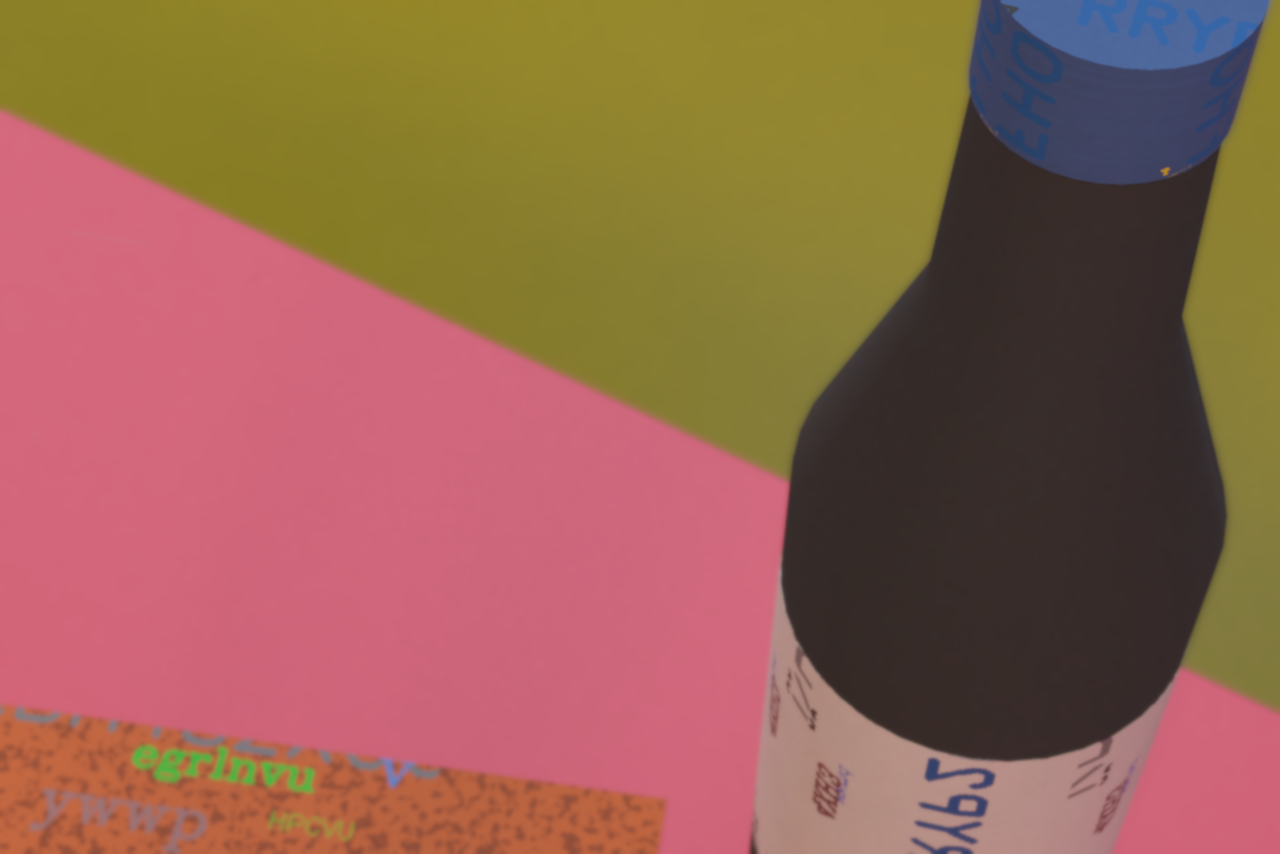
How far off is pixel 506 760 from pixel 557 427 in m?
0.082

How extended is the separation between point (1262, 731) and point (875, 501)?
188 mm

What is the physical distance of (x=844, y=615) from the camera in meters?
0.316

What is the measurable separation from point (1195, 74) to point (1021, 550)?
0.074m

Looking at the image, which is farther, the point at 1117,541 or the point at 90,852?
the point at 90,852

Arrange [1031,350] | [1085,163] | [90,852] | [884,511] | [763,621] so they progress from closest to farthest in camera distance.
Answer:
[1085,163], [1031,350], [884,511], [90,852], [763,621]

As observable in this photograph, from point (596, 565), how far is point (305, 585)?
0.194 feet

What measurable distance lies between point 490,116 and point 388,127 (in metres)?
0.063

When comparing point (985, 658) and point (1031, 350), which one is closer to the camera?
point (1031, 350)

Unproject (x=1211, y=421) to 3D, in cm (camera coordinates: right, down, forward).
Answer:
(31.7, -0.3, 130.9)

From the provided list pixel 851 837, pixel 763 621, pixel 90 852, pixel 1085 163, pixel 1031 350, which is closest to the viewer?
pixel 1085 163

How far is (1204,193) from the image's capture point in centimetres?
26.6

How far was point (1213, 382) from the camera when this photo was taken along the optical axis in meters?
1.326

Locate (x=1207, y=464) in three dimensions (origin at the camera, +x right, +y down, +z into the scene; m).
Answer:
(0.074, 0.005, 0.308)

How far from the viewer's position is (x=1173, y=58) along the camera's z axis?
9.57 inches

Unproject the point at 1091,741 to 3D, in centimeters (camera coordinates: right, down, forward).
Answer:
(6.2, 4.3, 32.5)

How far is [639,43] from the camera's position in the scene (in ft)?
4.880

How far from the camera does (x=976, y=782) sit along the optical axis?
0.330 metres

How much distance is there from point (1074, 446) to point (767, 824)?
0.391 ft

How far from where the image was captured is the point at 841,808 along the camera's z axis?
0.351 m

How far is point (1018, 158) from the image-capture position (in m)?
0.259

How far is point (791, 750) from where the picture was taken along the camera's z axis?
0.356 meters

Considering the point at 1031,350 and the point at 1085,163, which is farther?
the point at 1031,350
